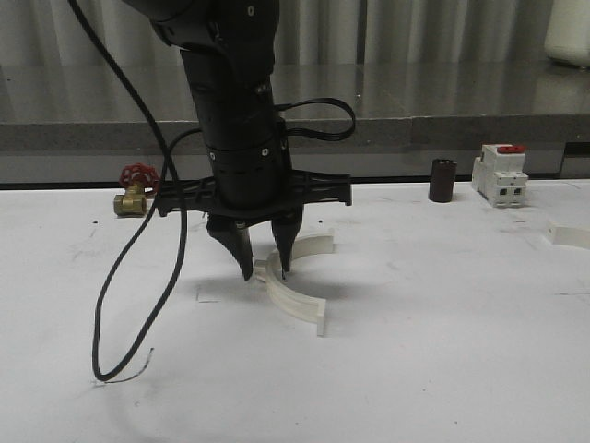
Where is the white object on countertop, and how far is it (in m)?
(568, 39), 1.011 m
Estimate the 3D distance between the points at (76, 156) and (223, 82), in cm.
44.7
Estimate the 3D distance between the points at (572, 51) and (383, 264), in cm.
87.1
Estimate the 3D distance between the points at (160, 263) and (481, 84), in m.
1.148
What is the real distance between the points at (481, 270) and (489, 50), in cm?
101.8
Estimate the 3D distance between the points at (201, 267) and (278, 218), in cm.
13.4
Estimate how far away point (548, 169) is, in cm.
66.7
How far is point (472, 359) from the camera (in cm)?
33.4
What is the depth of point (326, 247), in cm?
47.1
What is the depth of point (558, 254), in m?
0.472
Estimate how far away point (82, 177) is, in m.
0.663
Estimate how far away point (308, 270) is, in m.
0.450
